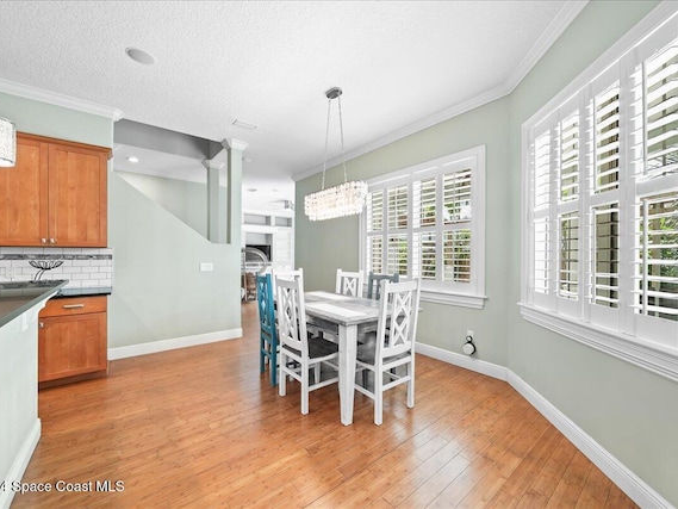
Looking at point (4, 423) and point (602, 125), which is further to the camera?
point (602, 125)

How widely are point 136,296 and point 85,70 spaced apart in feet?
7.91

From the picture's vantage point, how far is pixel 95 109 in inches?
137

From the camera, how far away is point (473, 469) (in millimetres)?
1827

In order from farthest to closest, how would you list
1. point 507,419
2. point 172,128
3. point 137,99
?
point 172,128
point 137,99
point 507,419

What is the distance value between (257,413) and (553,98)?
130 inches

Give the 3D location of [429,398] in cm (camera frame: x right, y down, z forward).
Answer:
(78, 125, 271)

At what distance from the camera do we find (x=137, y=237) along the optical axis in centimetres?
391

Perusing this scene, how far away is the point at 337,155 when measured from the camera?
17.0ft

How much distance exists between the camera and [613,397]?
175 centimetres

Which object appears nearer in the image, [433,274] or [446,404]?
[446,404]

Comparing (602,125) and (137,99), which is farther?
(137,99)

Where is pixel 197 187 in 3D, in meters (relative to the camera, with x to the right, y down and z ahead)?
(-2.99, -1.41, 6.68)

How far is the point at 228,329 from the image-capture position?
4.65 metres

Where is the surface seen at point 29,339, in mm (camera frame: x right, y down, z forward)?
(-1895, 517, 1956)

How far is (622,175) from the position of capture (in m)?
1.70

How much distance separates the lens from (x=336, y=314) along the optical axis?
8.06 ft

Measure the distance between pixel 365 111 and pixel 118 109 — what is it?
9.12 ft

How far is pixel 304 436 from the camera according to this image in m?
2.15

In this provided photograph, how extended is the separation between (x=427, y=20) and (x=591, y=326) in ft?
7.47

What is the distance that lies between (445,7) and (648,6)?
107cm

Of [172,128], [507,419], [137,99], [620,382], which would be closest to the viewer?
[620,382]

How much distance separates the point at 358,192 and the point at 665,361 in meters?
2.38
